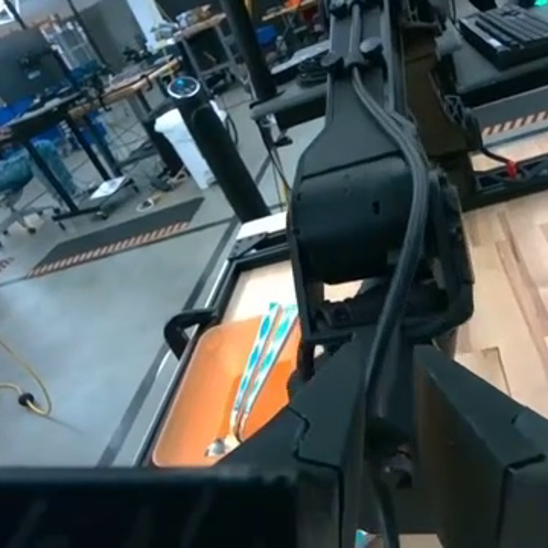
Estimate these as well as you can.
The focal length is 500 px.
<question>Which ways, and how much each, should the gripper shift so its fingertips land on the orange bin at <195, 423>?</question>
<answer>left: 15.8 centimeters, down: 24.6 centimeters, forward: 31.1 centimeters</answer>
